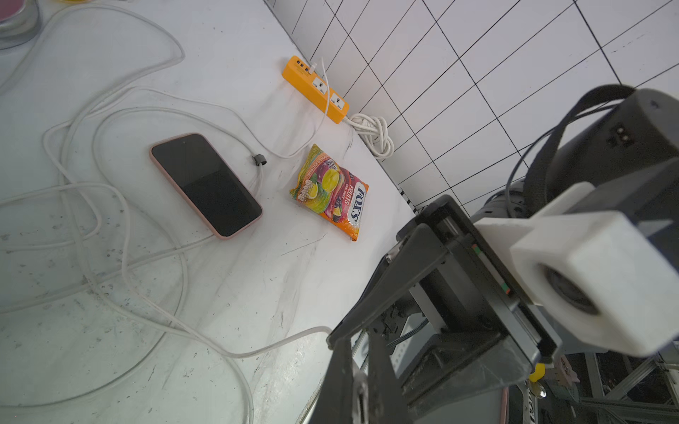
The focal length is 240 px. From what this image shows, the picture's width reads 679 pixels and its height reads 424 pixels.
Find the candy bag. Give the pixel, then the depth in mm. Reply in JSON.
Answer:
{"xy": [331, 190], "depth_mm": 441}

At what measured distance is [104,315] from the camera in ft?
0.766

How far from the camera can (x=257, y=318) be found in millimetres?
318

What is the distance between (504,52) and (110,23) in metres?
0.634

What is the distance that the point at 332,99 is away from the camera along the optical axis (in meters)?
0.548

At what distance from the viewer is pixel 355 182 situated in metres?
0.495

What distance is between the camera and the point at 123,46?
0.336 meters

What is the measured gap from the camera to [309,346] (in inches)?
13.68

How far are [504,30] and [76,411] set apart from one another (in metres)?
0.731

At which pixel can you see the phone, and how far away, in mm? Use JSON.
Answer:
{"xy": [205, 183], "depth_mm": 329}

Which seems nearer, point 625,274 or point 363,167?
point 625,274

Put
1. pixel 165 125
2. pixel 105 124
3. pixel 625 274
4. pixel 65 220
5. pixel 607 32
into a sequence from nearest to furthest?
pixel 625 274
pixel 65 220
pixel 105 124
pixel 165 125
pixel 607 32

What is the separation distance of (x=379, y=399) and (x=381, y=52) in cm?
62.9

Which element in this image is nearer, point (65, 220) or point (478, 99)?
point (65, 220)

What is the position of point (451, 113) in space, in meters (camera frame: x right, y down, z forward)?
(0.230, -0.207, 0.535)

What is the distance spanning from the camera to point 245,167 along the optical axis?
0.388 m

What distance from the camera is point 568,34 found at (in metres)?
0.393

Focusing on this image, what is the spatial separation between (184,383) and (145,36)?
45.5 centimetres

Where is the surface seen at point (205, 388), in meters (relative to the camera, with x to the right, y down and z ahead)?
(-0.158, 0.182, 0.260)
